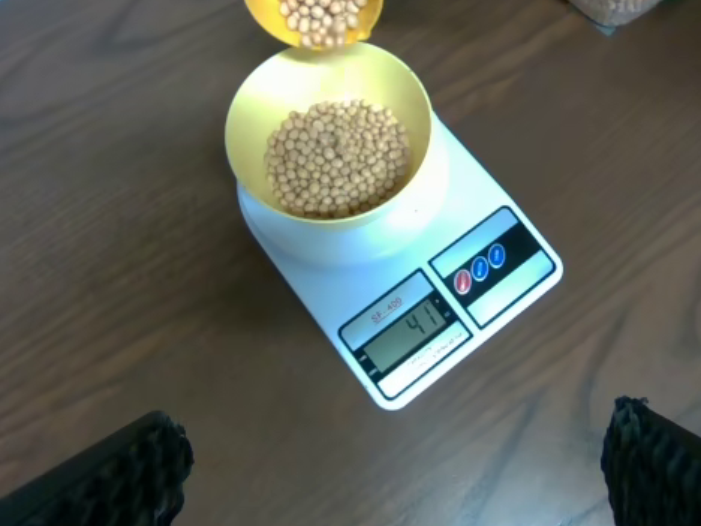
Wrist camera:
Input: distance between point column 205, row 402 and point column 315, row 210 in cm? Answer in a sentence.
Output: That's roughly 14.4cm.
Input: Need depth of point column 111, row 113 from the camera. [cm] Answer in a sentence.
Output: The depth is 40.1cm.
Input: Using depth, how far is point column 475, row 339 from the brown wooden table near column 692, row 221 in cm? Tell me briefly.
Output: Roughly 18.4cm in a straight line.
Input: Estimate the camera's range to the white rounded-rectangular digital kitchen scale near column 490, row 183. [cm] Answer in a sentence.
Output: It's about 32.6cm away.
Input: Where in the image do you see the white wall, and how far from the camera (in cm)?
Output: I don't see the white wall anywhere in the frame.
